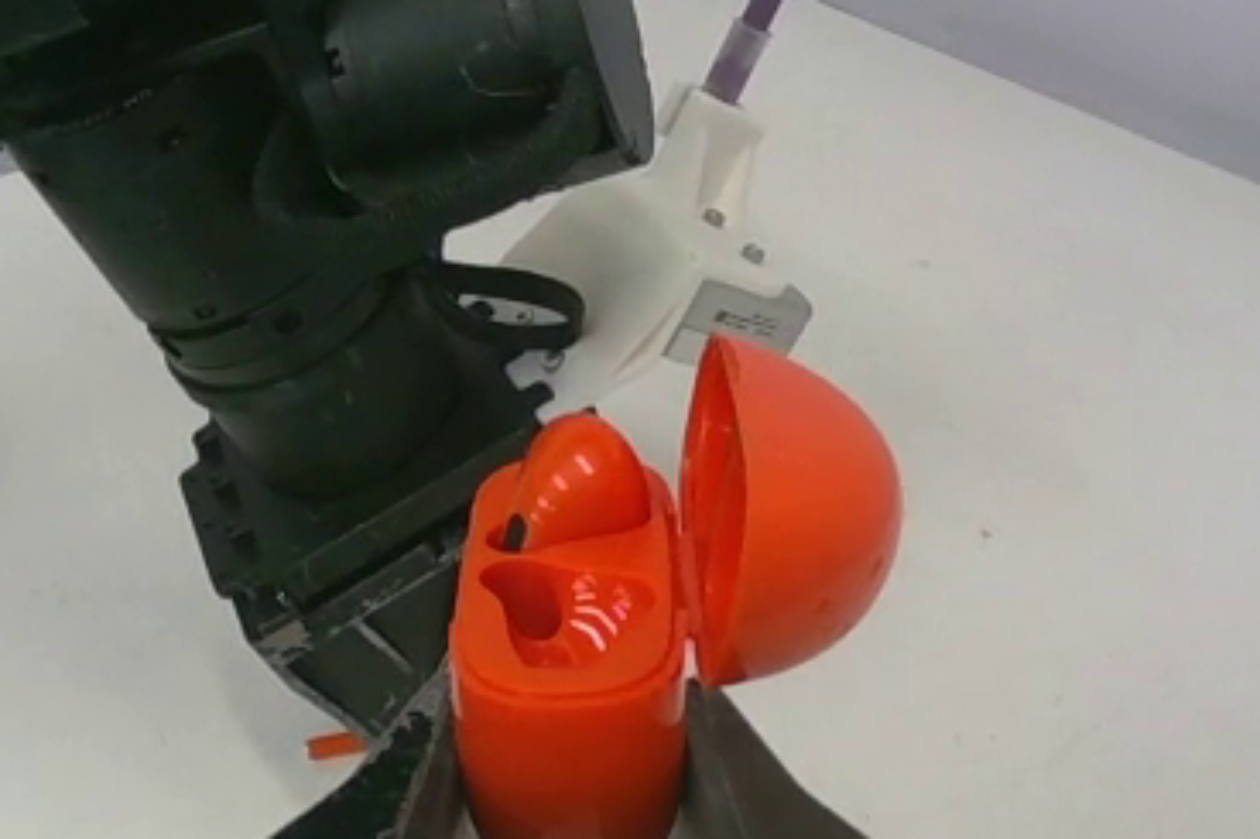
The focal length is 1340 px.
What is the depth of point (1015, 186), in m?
0.630
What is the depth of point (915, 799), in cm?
37.3
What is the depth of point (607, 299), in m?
0.320
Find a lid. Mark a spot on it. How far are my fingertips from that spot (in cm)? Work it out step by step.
Where the fingertips would meet: at (577, 708), depth ≈ 14.9 cm
Lid: at (785, 487), depth ≈ 10.7 cm
Forward = object depth − fingertip depth = 10.7 − 14.9 = -4.2 cm
Right of the fingertips ≈ 1.7 cm
Down from the fingertips ≈ -2.3 cm
Distance = √(forward² + right² + down²) = √((-4.2)² + 1.7² + (-2.3)²) = 5.1 cm
